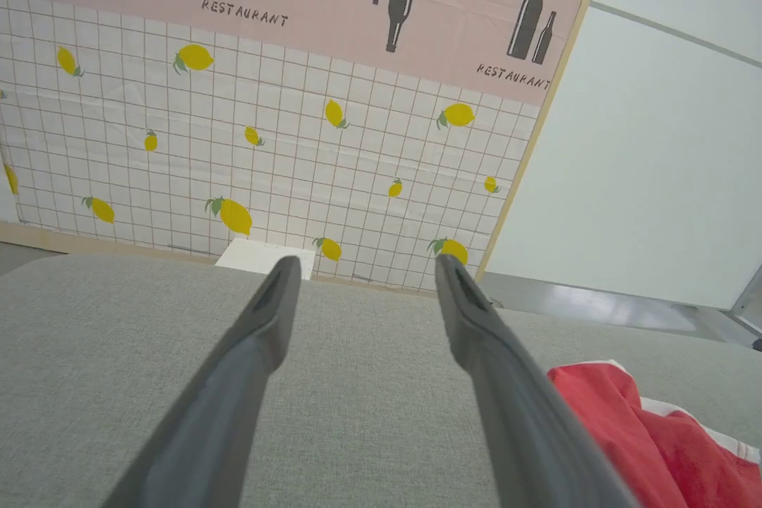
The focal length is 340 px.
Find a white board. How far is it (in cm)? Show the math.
Location: (660, 198)
Edges: (624, 293), (716, 53)
Apparent size = sqrt((716 - 624)^2 + (293 - 53)^2) = 257 px
Physical size: about 77.6 cm
Distance = focal length * physical size / apparent size = 340 * 77.6 / 257 = 102.7 cm
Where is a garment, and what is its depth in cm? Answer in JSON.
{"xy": [685, 466], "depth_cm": 21.0}
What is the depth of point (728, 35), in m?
0.864
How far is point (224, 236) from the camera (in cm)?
89.6
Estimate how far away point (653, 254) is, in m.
1.142
